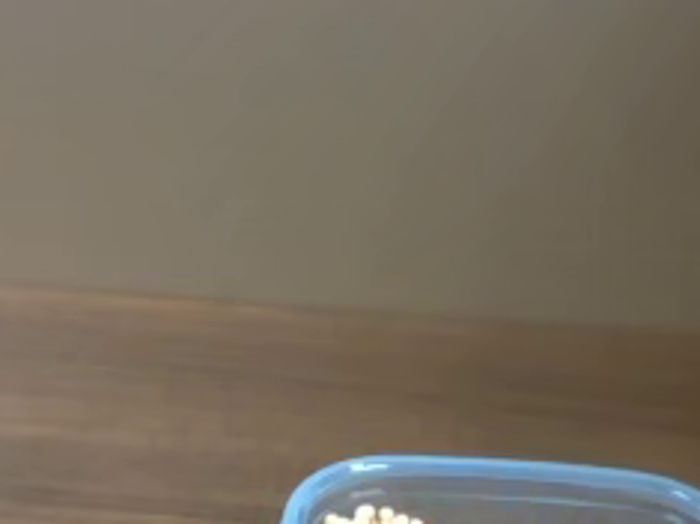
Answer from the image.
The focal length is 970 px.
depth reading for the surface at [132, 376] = 527 mm.
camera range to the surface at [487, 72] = 587 mm.
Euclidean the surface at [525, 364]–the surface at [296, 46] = 234 mm.
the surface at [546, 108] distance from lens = 597 mm.
